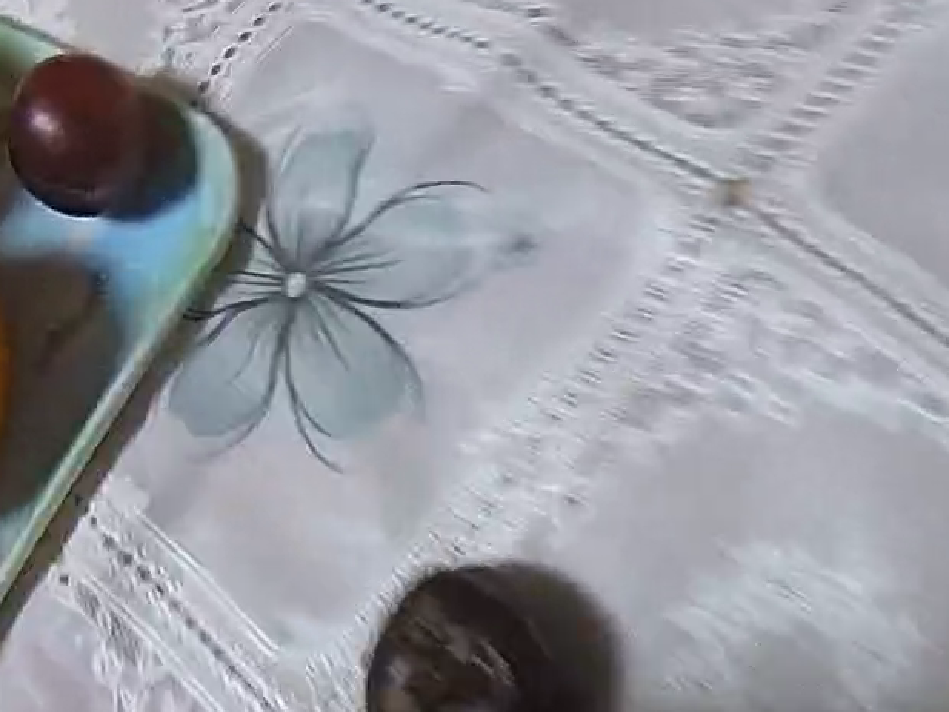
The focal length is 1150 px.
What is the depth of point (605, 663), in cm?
20.1
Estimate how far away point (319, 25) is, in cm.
25.1
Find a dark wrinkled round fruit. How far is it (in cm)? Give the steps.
Position in the image: (491, 668)
Edge pixels: (366, 686), (612, 686)
Apparent size = 612 - 366 = 246 px
True size ~ 4.3 cm
Depth = focal length * true size / apparent size = 1150 * 4.3 / 246 = 20.1 cm
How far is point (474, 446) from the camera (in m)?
0.217
